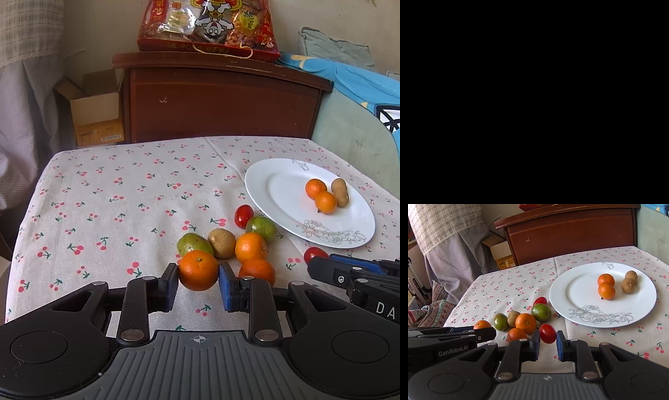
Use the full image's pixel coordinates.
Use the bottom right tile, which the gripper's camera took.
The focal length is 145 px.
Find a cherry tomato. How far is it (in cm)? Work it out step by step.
Location: (547, 334)
Edges: (546, 323), (549, 344)
Size in the image = √((549 − 546)² + (344 − 323)²) = 21 px
Real size ≈ 2.1 cm
Distance from the camera = focal length × real size ÷ size in the image = 145 × 2.1 ÷ 21 = 14.5 cm
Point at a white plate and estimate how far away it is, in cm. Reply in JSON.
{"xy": [568, 293], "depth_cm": 27.3}
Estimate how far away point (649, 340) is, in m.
0.153
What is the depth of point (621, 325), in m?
0.172
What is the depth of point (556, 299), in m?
0.254
